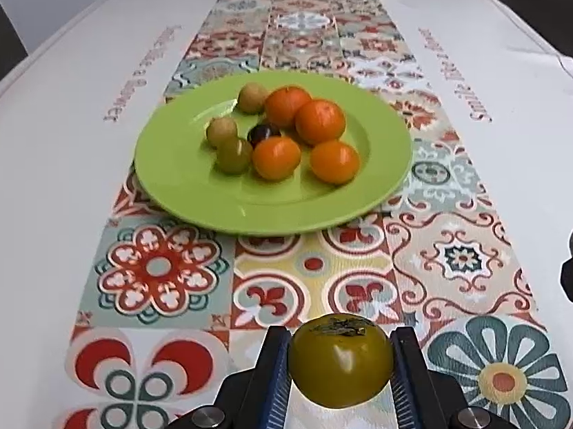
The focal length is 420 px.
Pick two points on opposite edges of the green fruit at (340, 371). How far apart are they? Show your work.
True span ≈ 2.7 cm
Endpoints: (340, 313), (340, 409)
Apparent span = 409 - 313 = 96 px
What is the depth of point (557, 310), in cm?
25.4
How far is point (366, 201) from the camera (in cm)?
28.2
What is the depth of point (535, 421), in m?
0.201
